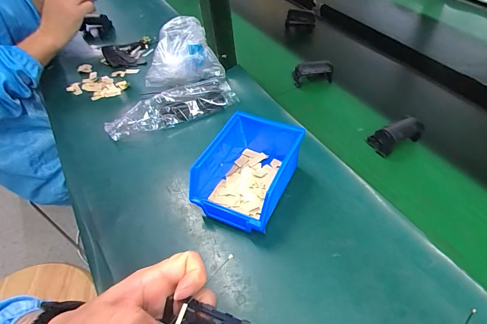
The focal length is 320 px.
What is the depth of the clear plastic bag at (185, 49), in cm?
60.2
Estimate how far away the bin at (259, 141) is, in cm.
42.8
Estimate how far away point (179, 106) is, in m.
0.546
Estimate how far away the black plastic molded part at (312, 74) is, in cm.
60.8
